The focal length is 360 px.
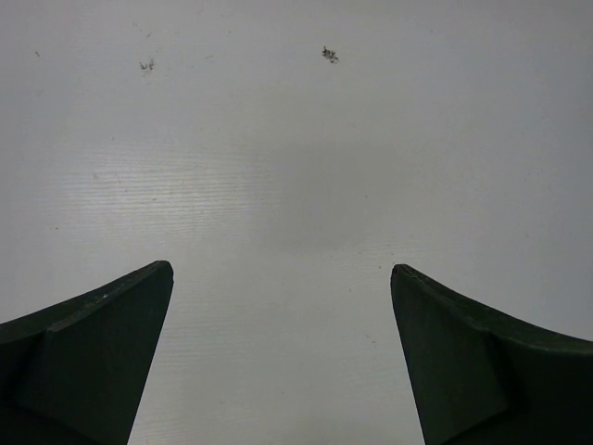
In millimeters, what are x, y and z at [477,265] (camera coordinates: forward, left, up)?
(385, -198, -40)

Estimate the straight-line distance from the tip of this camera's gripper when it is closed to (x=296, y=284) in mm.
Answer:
203

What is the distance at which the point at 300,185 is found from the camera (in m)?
0.371

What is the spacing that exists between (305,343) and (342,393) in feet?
0.188

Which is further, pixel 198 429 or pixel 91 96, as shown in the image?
pixel 91 96

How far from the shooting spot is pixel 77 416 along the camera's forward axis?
0.086 metres

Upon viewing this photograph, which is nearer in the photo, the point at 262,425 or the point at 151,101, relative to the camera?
the point at 262,425

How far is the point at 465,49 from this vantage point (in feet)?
1.461

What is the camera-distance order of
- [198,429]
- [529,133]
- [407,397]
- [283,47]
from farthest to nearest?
[529,133] > [283,47] > [407,397] > [198,429]

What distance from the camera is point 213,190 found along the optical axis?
0.355 metres

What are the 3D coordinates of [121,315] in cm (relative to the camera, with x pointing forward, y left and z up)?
(10.7, 5.1, -2.6)

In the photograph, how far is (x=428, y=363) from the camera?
10.8 centimetres

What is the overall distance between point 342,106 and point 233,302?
240 mm

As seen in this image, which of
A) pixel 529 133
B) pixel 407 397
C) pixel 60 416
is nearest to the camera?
pixel 60 416

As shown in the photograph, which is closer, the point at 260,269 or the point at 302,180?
the point at 260,269

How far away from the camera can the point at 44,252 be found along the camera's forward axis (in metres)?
0.318

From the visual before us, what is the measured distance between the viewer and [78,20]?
1.211 ft

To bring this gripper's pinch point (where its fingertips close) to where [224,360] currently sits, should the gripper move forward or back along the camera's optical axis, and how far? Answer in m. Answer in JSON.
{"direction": "forward", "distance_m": 0.175}

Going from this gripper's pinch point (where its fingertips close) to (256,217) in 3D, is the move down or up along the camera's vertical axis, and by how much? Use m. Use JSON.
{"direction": "up", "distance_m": 0.028}

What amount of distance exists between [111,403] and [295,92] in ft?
1.168

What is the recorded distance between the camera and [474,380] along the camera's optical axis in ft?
0.263

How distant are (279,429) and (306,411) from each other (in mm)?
28

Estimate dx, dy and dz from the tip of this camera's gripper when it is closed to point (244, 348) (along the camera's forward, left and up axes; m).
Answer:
(0.180, 0.039, -0.092)

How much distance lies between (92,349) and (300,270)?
0.268 metres

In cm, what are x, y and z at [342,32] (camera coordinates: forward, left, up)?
(42.0, -5.8, 22.8)

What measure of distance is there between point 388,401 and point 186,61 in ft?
1.304

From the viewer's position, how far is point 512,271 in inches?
15.39
